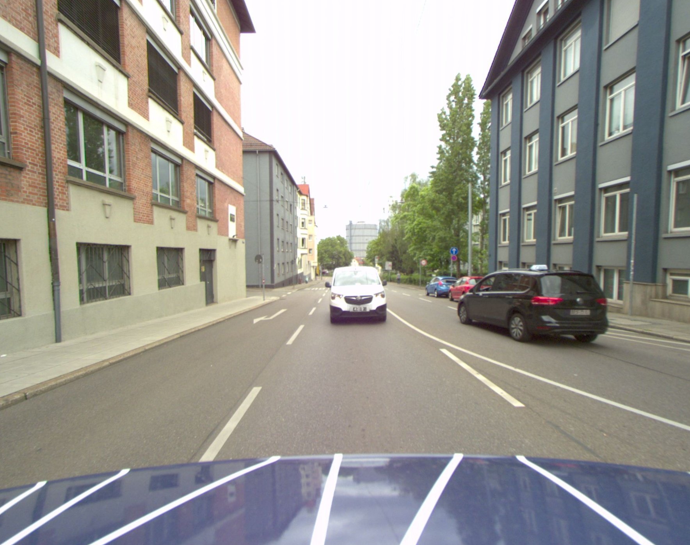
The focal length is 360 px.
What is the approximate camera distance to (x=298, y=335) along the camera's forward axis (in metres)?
9.85

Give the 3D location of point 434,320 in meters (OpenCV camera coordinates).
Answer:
(3.08, 1.66, 12.25)

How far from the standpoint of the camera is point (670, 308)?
442 inches

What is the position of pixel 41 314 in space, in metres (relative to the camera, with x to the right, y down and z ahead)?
(-6.58, 0.92, 7.57)

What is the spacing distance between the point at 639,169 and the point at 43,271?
58.1 ft

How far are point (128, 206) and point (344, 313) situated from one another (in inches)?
290

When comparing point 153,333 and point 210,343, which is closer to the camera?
point 210,343

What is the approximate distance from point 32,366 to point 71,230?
3.44 metres

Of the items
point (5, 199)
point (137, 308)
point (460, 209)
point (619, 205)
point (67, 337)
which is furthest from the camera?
point (460, 209)

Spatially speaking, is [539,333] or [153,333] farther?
[153,333]

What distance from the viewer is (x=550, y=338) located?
6885 millimetres

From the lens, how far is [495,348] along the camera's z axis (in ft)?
25.5

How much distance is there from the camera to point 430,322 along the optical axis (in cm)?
1181

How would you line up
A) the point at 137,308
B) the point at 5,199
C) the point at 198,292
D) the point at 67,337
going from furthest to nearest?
the point at 198,292 > the point at 137,308 > the point at 67,337 > the point at 5,199

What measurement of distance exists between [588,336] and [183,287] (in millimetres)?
13954

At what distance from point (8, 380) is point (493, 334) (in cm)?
1024

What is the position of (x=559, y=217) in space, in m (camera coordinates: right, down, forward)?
(10.41, -2.64, 17.48)

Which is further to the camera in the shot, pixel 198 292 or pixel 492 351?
pixel 198 292

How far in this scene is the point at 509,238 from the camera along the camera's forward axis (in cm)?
2268

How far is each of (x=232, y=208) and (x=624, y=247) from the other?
19044 millimetres

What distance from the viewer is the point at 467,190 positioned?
3397 centimetres

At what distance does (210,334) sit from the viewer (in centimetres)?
1071

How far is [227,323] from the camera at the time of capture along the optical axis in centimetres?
1311
